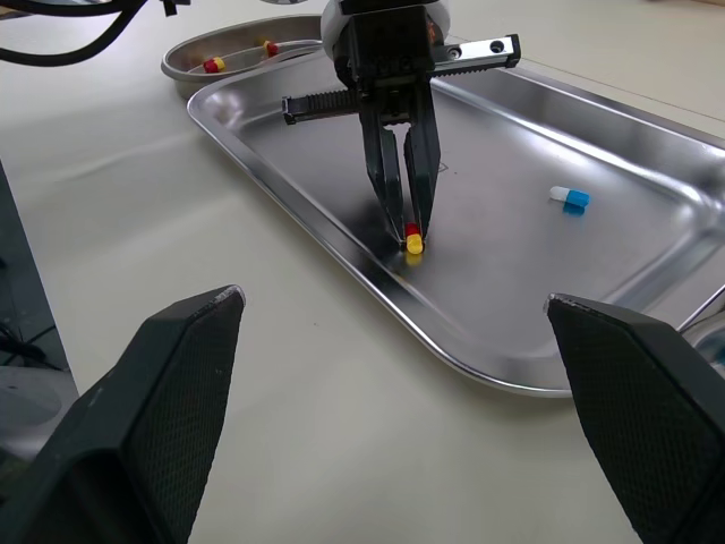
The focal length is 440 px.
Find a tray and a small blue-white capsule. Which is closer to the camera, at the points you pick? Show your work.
Tray: pixel (522, 133), depth: about 28.8 cm
Small blue-white capsule: pixel (572, 197), depth: about 22.8 cm
Compare the depths: 22.8 < 28.8
Answer: small blue-white capsule
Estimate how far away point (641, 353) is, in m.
0.07
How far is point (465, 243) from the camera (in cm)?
21.5
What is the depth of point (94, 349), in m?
0.18
